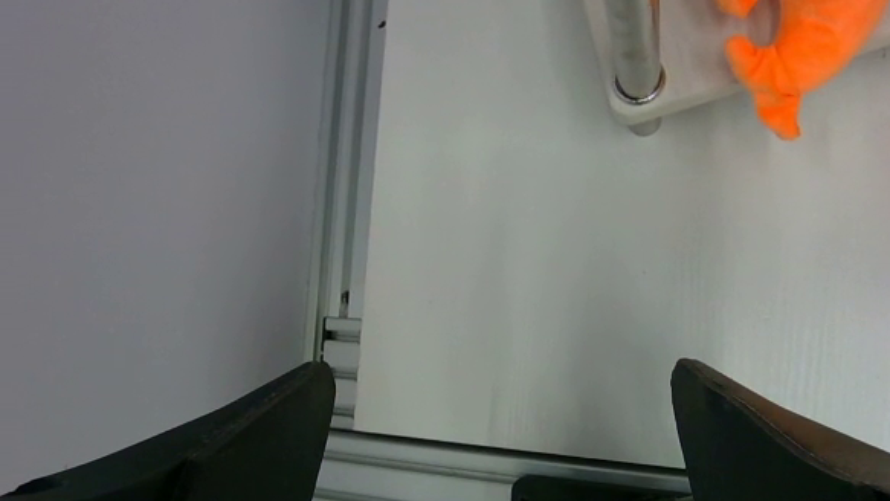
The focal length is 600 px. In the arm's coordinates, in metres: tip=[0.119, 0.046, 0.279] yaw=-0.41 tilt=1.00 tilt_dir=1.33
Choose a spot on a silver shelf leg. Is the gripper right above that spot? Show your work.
Silver shelf leg: pixel (629, 17)
Where the gripper would land: (606, 370)
Gap right in the picture: about 0.031 m
Gap up in the picture: about 0.155 m
Picture right, in the arm's axes = (cos(yaw), sin(yaw)) = (cos(-0.41), sin(-0.41)) = (0.917, -0.399)
Picture up, in the arm's axes = (-sin(yaw), cos(yaw)) = (0.399, 0.917)
Move = gap right * picture right + gap up * picture up = 0.031 * (0.917, -0.399) + 0.155 * (0.399, 0.917) = (0.090, 0.130) m
Goal = tip + move = (0.119, 0.046) + (0.090, 0.130) = (0.209, 0.176) m
Length of the move = sqrt(0.090^2 + 0.130^2) = 0.158 m
Lined up (within 0.02 m)? 0.158 >= 0.02, so no
